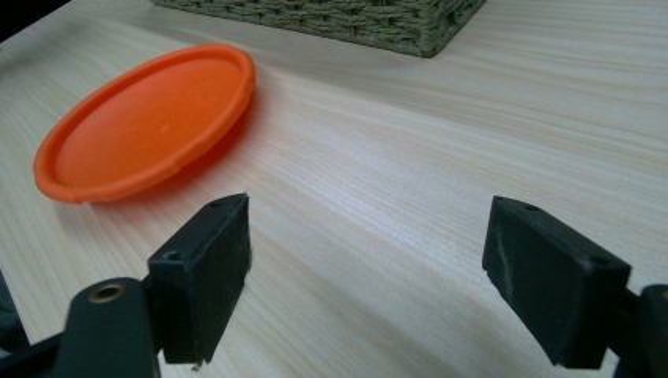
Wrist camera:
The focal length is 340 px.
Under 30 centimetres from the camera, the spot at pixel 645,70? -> Yes
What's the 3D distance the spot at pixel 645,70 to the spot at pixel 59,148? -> 335 millimetres
